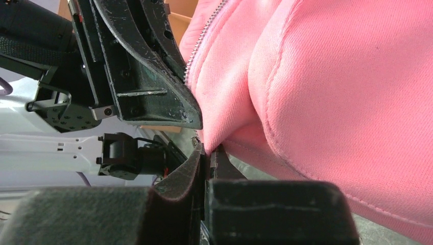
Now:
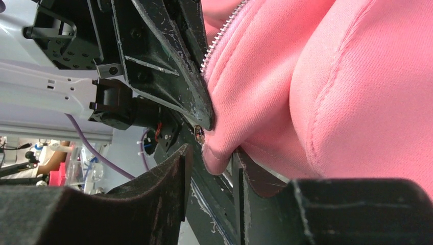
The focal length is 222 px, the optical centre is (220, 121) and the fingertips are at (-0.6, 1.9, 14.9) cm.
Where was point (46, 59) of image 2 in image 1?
[48, 126]
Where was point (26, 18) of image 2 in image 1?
[29, 94]
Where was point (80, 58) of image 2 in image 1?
[76, 120]
